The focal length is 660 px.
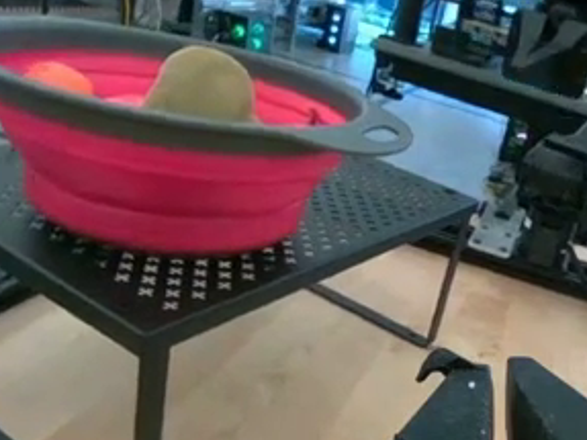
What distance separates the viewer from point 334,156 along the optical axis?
1.073 feet

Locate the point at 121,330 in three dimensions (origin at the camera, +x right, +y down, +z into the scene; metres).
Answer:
(-0.067, 0.045, 0.285)

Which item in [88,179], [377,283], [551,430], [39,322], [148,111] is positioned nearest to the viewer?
[551,430]

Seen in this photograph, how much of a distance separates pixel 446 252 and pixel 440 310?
0.217 m

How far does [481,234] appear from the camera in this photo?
0.765m

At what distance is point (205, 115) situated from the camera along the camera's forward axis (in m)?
0.299

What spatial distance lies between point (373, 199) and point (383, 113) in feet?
0.420

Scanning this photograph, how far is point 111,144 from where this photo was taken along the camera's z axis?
0.926ft

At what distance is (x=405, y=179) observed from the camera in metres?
0.526

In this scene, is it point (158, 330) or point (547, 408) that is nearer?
point (547, 408)

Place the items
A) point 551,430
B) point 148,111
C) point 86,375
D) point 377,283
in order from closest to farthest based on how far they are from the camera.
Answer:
point 551,430 < point 148,111 < point 86,375 < point 377,283

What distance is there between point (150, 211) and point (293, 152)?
7.0 centimetres

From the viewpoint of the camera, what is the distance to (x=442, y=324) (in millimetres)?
596

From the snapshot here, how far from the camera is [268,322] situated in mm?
558

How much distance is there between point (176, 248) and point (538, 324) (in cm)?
42.8

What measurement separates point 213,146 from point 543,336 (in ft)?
1.439

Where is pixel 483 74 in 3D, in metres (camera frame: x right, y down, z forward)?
(0.335, -0.258, 1.148)

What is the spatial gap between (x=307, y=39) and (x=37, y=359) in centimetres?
501.0

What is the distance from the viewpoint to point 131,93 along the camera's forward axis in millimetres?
429

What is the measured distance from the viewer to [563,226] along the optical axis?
2.292 ft

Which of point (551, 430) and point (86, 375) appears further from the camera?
point (86, 375)

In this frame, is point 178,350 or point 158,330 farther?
point 178,350

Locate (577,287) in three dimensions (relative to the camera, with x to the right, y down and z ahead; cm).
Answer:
(31.4, 7.4, 68.9)
